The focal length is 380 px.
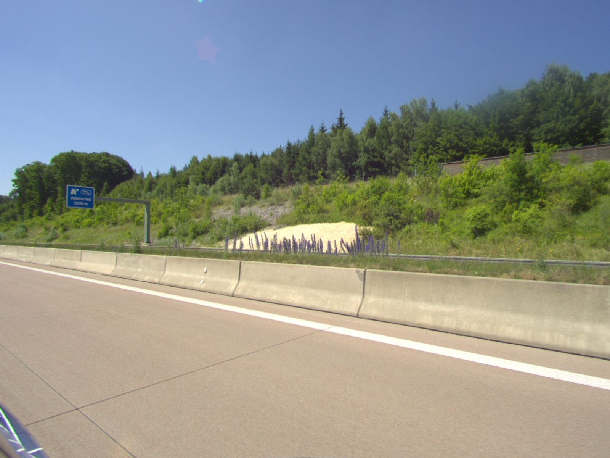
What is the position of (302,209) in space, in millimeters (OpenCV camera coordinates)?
(-345, -2434, 48111)

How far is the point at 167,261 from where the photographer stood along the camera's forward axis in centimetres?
1127

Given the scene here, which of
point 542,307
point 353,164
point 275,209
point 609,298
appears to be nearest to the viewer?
point 609,298

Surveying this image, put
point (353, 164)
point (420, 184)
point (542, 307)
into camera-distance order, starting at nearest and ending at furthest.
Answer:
point (542, 307) → point (420, 184) → point (353, 164)

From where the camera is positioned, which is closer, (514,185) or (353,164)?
(514,185)

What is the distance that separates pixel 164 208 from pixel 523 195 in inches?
2633

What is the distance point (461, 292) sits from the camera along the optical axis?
18.5 feet

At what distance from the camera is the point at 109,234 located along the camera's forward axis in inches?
3131

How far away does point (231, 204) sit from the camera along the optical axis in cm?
6718

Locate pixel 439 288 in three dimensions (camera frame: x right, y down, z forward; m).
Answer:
(2.08, 0.89, 5.86)

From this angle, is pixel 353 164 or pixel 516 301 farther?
pixel 353 164

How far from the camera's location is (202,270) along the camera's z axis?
396 inches

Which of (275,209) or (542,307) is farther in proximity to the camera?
(275,209)

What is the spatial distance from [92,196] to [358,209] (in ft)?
126

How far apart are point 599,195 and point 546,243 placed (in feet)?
25.1

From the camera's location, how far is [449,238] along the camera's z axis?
29043 millimetres

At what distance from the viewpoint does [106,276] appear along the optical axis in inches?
534

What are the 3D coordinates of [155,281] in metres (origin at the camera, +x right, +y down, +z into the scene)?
(-4.42, 1.50, 11.26)

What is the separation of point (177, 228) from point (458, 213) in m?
41.4

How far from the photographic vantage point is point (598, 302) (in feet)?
15.0

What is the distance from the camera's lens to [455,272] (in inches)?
235

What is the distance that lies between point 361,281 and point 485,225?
82.5 ft

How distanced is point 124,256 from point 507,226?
26.4m
